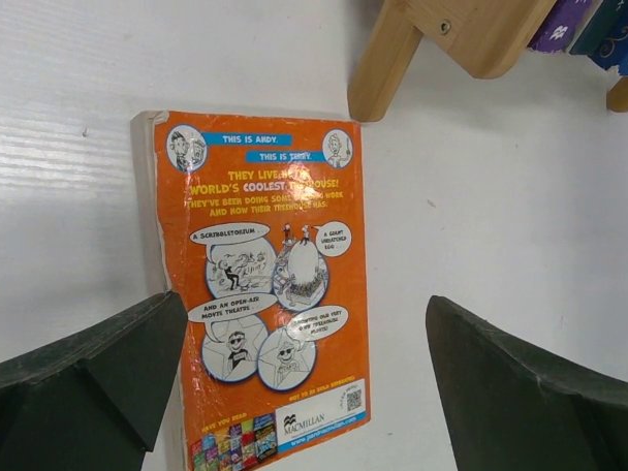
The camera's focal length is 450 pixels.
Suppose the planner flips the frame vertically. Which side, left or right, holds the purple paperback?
right
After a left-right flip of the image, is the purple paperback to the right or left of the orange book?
left
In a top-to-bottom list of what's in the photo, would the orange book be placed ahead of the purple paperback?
no
